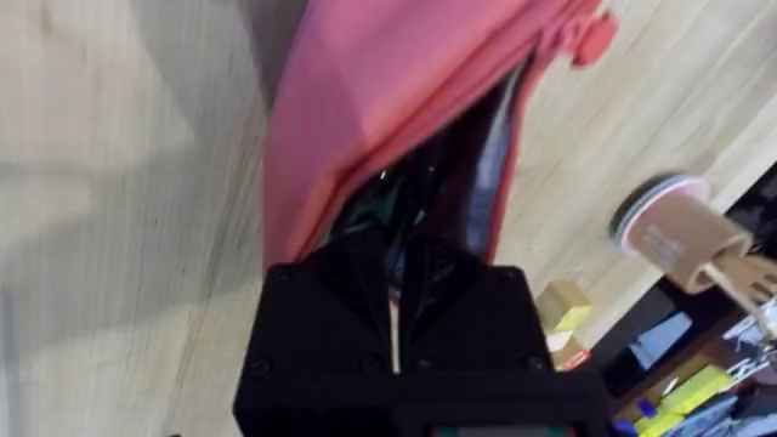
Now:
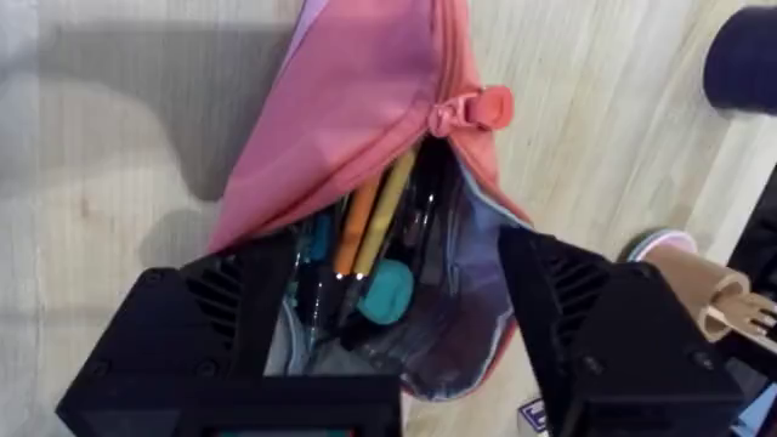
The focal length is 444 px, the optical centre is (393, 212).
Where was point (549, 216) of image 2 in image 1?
[582, 142]
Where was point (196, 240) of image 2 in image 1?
[191, 92]
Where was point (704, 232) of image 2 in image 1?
[717, 183]
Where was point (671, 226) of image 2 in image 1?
[692, 171]
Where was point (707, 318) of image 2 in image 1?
[700, 273]
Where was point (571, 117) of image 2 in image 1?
[648, 29]
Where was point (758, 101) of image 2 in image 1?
out of view
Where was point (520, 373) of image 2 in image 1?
hidden
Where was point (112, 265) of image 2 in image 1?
[82, 103]
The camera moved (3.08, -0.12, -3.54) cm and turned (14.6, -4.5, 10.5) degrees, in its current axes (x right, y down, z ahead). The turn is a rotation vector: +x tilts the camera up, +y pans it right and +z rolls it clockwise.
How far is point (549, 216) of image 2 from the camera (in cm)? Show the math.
Match in image 1: (582, 142)
Lens distortion: small
Without the rotation = (582, 142) rotated by (-14.6, 4.5, -10.5) degrees = (615, 218)
Disparity in x = 615 - 549 = 66 px
Pixels from centre = 615 - 393 = 222 px
Depth = (focal length * move right - pixels from centre * move ahead) / disparity = (444 * 3.08 - 222 * (-3.54)) / 66 = (1367.52 - (-785.88)) / 66 = 2153.4 / 66 = 32.6 cm
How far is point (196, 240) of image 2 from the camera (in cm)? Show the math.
Match in image 1: (191, 92)
Lens distortion: small
Without the rotation = (191, 92) rotated by (-14.6, 4.5, -10.5) degrees = (229, 242)
Disparity in x = 229 - 196 = 33 px
Pixels from centre = 229 - 393 = -164 px
Depth = (focal length * move right - pixels from centre * move ahead) / disparity = (444 * 3.08 - (-164) * (-3.54)) / 33 = (1367.52 - 580.56) / 33 = 786.96 / 33 = 23.8 cm
